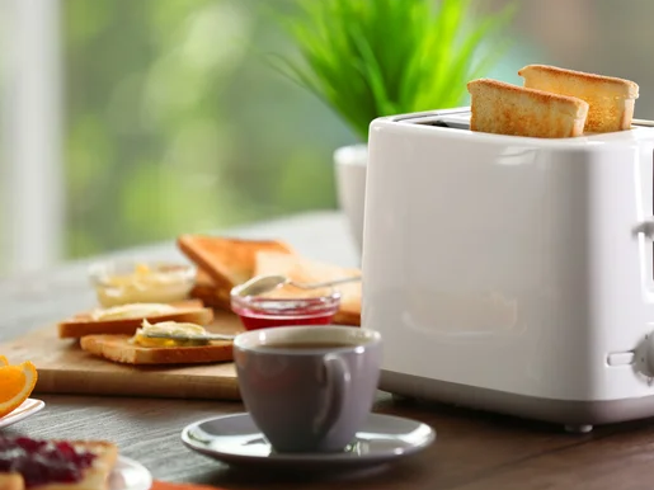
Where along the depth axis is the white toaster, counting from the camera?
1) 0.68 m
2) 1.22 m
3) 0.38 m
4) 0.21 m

2)

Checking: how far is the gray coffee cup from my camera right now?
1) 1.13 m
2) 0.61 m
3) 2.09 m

1)

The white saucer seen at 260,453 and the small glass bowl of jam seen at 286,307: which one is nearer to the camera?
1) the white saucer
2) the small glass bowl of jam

1)

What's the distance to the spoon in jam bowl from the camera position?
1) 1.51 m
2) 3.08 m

1)

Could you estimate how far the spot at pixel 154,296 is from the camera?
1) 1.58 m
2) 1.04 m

1)

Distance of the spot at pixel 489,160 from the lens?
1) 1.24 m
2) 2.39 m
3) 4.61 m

1)

